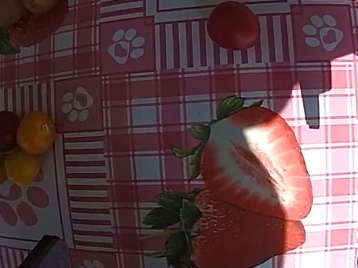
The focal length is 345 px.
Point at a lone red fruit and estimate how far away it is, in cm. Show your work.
Pixel: (233, 24)
Edges: (210, 13), (257, 40)
Size in the image = √((257 - 210)² + (40 - 13)²) = 54 px
Actual size ≈ 2.4 cm
Depth = focal length × actual size / size in the image = 345 × 2.4 / 54 = 15.3 cm
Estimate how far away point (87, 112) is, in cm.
17.3
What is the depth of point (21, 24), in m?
0.18
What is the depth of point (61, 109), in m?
0.17
